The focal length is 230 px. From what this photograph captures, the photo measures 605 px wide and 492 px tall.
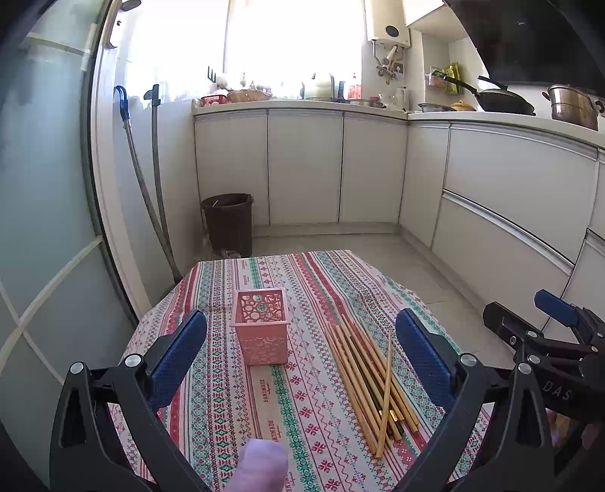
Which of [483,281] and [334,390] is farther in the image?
[483,281]

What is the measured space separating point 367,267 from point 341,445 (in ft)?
1.466

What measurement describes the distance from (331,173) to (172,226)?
85.4cm

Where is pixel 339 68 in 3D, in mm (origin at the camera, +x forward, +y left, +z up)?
(1430, -293, 1409)

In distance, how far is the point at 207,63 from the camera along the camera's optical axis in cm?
105.5

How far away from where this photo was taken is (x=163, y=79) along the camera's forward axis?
61.9 cm

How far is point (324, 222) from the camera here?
1.374 m

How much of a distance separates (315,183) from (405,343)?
4.024ft

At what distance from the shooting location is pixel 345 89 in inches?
58.23

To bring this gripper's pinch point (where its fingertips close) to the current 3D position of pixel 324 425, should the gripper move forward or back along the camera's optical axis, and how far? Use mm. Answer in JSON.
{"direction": "forward", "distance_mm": 108}

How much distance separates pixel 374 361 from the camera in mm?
334

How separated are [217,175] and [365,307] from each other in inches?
41.81

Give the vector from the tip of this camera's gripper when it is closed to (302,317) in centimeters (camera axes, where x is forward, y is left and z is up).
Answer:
(30.0, 0.0, -9.9)

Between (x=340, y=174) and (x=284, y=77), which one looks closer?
(x=340, y=174)

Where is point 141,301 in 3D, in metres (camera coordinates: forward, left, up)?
(0.449, 0.383, -0.129)

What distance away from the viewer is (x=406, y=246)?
1316mm

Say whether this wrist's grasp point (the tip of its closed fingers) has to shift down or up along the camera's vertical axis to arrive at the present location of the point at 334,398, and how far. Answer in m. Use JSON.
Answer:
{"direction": "down", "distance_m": 0.179}

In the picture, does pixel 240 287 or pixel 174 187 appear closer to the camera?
pixel 240 287

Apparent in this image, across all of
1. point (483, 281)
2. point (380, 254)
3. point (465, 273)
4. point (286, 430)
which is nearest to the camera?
point (286, 430)

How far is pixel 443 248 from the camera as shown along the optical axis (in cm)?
97.5

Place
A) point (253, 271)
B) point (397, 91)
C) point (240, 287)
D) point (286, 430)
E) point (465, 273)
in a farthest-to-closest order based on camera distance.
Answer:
point (397, 91) → point (465, 273) → point (253, 271) → point (240, 287) → point (286, 430)

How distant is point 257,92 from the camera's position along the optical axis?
1094 millimetres

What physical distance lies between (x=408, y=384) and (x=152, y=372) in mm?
354

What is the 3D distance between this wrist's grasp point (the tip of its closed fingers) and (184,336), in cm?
6.8

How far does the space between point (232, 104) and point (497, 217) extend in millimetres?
1295

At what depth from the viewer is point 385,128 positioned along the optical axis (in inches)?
45.02

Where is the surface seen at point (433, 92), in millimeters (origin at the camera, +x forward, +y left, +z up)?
(1217, -945, 1114)
